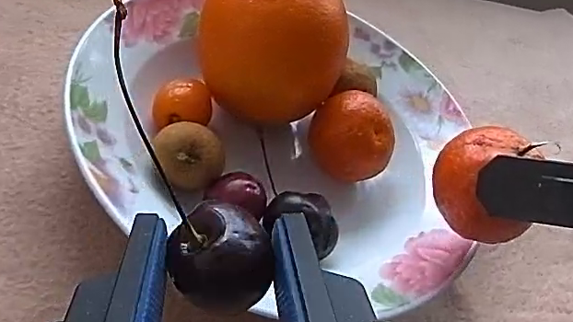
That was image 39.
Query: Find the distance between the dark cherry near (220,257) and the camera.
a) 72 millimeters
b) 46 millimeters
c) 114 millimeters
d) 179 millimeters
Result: c
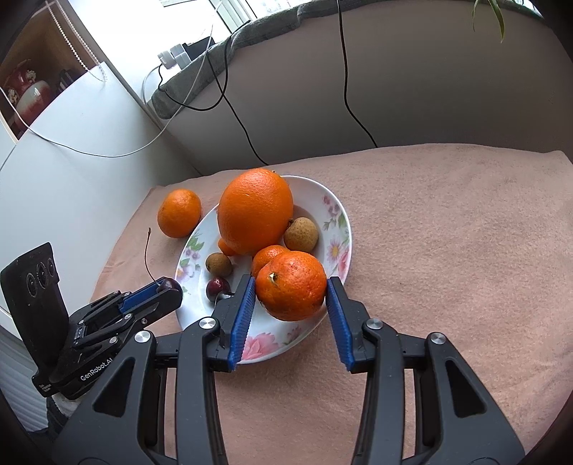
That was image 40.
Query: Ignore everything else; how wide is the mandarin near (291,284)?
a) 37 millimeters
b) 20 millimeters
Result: a
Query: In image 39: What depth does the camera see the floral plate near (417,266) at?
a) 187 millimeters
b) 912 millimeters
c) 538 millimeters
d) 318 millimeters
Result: a
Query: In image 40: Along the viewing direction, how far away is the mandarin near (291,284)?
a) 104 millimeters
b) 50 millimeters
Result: a
